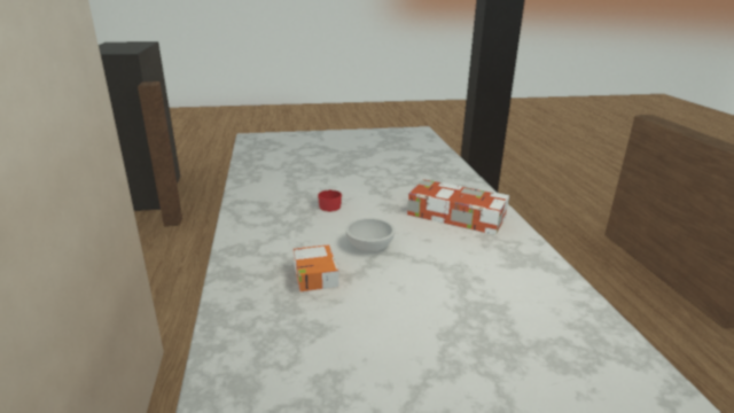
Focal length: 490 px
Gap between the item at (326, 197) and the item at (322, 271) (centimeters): 18.4
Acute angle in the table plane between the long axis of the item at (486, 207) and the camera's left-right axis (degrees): 27
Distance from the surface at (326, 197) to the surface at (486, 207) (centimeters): 33.0
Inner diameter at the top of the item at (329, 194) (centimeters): 4.5
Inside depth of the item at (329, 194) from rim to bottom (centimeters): 2.6
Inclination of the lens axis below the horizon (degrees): 25
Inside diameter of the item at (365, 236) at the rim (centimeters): 7.8
